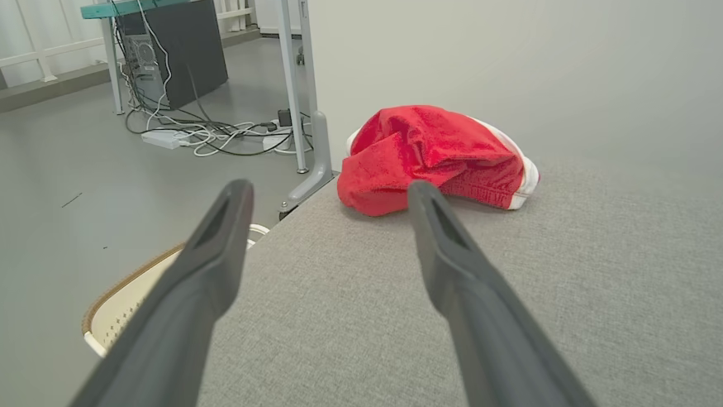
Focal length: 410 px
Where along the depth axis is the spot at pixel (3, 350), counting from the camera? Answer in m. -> Estimated at 0.796 m.
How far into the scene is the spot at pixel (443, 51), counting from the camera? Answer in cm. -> That's 77.6 cm.
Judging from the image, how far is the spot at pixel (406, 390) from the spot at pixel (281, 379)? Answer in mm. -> 76 mm or so.
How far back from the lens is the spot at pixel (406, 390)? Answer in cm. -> About 24.2 cm.
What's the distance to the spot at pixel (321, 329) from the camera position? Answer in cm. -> 28.3 cm.
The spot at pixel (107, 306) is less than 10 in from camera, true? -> No
